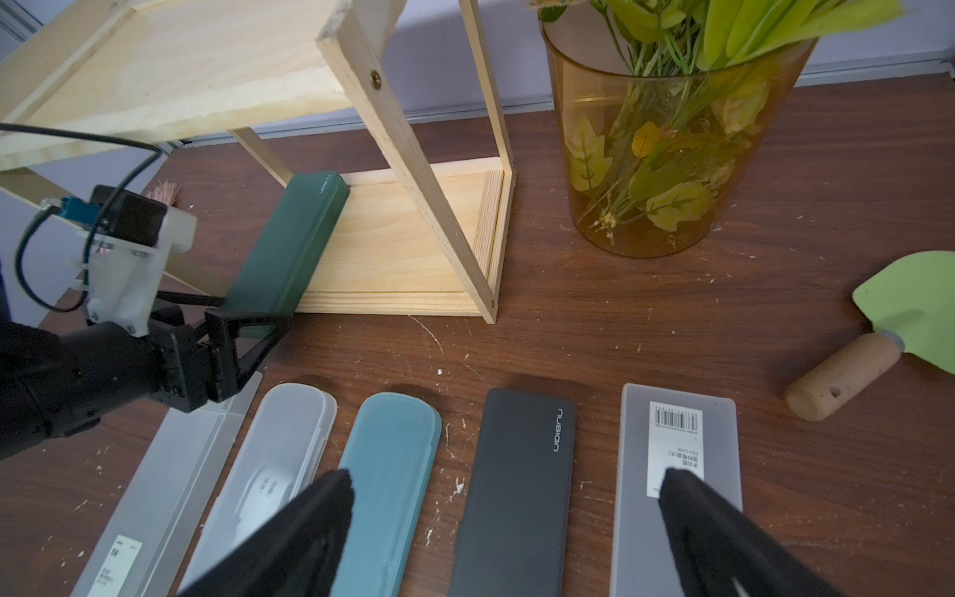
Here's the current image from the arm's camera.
EE-frame delta to the frosted grey case at pixel (x=644, y=566) - Right 9.2cm, down 13.4cm, forward 5.0cm.
required lateral move for the labelled frosted case at pixel (x=283, y=446) - Left.
the wooden handle distance along gripper axis - 11.2cm.
